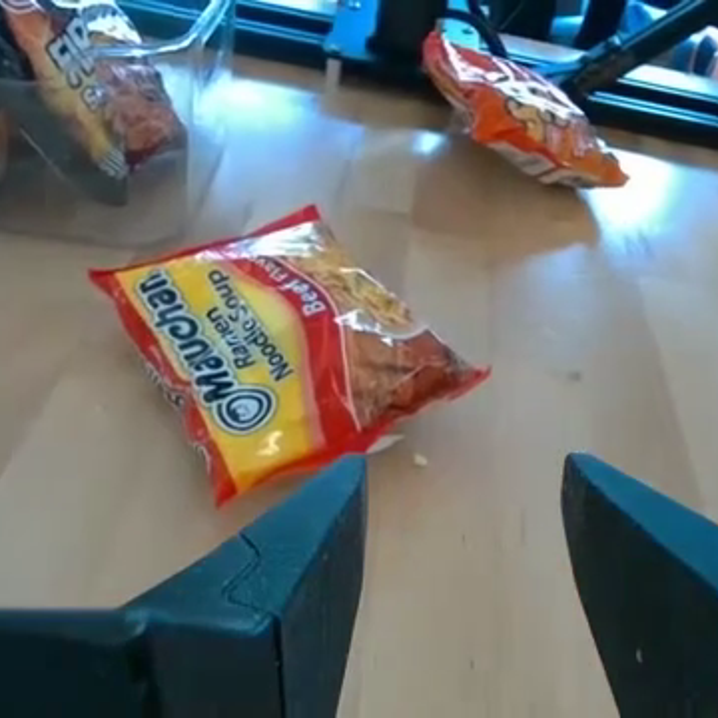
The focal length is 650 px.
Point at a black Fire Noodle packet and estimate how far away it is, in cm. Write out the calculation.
Position in the image: (26, 42)
Opposite edges: (14, 121), (92, 59)
Span in the image = √((92 − 14)² + (121 − 59)²) = 100 px
True span ≈ 4.6 cm
Distance = focal length × true span / span in the image = 650 × 4.6 / 100 = 29.9 cm
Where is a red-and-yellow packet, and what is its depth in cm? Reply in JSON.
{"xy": [527, 122], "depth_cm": 40.7}
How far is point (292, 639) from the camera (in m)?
0.06
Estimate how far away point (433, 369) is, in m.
0.27
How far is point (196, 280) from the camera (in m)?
0.28
